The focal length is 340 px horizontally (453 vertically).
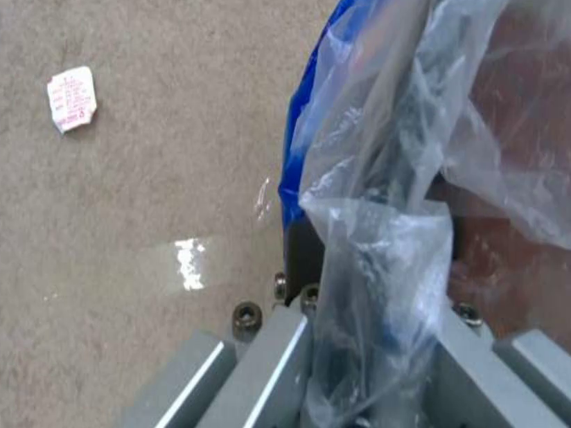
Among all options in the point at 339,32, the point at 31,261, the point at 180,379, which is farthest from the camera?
the point at 31,261

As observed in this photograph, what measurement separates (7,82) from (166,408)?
431 mm

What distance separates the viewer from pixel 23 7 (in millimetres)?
374

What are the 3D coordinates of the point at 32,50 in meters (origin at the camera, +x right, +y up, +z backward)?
(-0.274, 0.133, -0.373)

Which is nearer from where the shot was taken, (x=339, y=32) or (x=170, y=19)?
(x=339, y=32)

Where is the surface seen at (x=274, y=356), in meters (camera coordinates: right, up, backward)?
(-0.003, -0.025, -0.079)

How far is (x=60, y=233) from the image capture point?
1.221ft

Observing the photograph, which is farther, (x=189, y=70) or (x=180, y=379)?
(x=189, y=70)

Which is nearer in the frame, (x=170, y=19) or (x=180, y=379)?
(x=180, y=379)

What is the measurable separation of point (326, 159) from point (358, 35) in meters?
0.042

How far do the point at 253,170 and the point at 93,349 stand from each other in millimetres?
227

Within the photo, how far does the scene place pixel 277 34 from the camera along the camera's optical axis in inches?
15.30

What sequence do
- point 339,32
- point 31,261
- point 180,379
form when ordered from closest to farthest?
point 180,379 < point 339,32 < point 31,261

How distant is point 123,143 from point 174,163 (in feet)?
0.191

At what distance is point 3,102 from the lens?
1.216ft

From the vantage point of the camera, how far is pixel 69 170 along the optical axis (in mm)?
374

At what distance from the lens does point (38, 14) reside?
374 mm

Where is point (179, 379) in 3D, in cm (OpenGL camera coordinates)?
(-2.3, -2.7, -7.4)

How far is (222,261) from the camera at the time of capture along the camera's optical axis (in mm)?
381

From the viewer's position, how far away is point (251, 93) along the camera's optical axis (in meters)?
0.386

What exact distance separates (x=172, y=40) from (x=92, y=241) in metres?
0.188

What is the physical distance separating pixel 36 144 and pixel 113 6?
0.141 m

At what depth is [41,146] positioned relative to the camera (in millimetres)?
372
